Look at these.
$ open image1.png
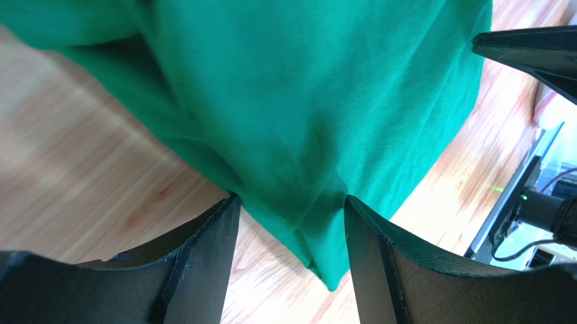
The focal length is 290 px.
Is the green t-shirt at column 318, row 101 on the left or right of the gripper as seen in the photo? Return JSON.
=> {"value": "right"}
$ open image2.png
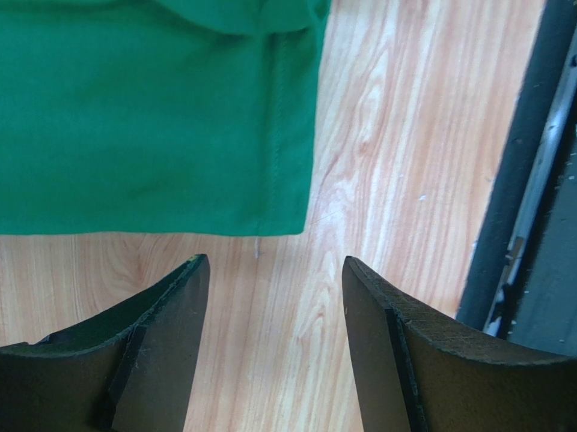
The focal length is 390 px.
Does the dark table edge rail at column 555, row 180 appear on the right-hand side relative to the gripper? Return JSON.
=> {"value": true}
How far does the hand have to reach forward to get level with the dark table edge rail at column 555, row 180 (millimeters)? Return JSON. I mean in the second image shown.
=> {"value_mm": 69}
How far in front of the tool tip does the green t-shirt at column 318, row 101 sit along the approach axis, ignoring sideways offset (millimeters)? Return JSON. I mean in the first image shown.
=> {"value_mm": 10}
